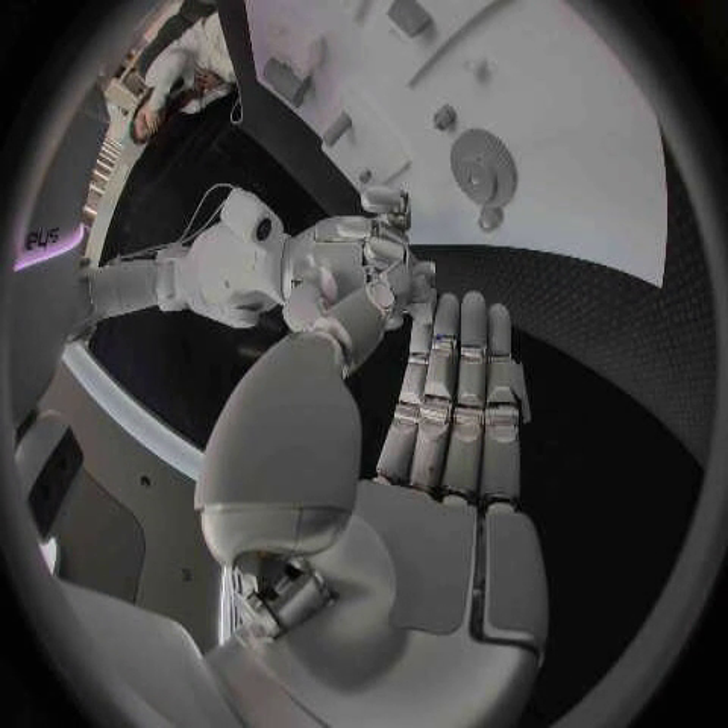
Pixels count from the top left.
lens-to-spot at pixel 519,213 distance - 0.134 m.
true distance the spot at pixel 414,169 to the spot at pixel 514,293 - 0.183 m.
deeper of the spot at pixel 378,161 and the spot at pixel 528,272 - The spot at pixel 378,161.
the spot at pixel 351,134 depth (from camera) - 0.196 m.
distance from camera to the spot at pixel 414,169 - 0.195 m.
